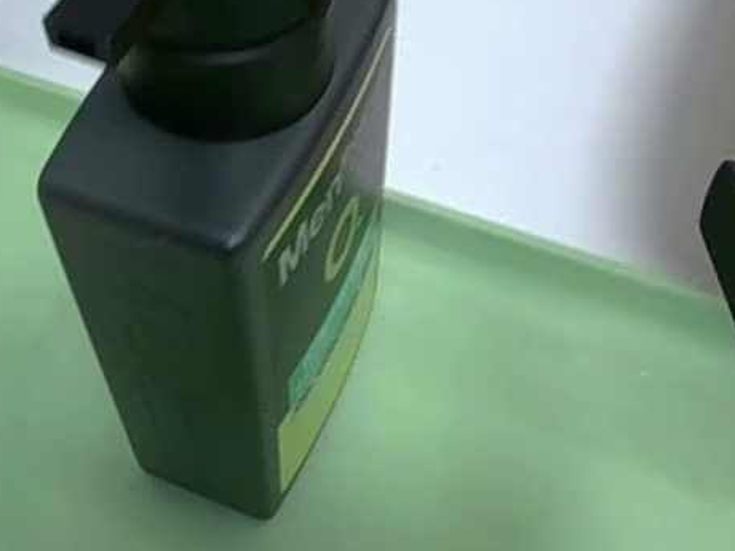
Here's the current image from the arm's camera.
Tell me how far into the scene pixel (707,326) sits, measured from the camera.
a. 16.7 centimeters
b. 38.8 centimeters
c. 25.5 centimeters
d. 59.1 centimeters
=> c. 25.5 centimeters
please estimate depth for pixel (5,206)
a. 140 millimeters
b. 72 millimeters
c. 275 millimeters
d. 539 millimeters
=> c. 275 millimeters
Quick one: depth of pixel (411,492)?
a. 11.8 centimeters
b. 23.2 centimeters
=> b. 23.2 centimeters
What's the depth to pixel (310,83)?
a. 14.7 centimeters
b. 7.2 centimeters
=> a. 14.7 centimeters
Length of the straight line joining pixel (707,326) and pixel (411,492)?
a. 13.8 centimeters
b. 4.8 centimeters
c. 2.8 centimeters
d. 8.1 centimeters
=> d. 8.1 centimeters
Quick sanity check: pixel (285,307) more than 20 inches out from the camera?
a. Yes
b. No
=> b. No
